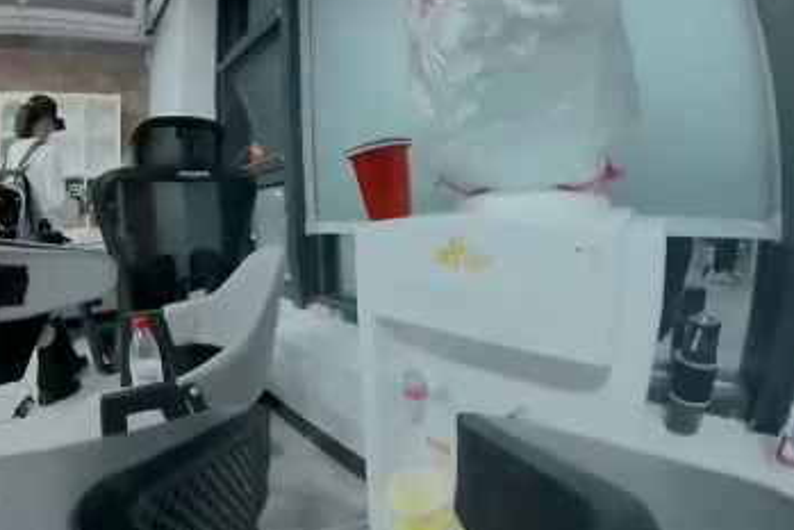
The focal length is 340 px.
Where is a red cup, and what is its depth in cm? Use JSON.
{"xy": [381, 164], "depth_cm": 34.4}
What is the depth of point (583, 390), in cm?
24.8
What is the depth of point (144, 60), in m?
2.588
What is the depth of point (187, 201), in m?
0.924
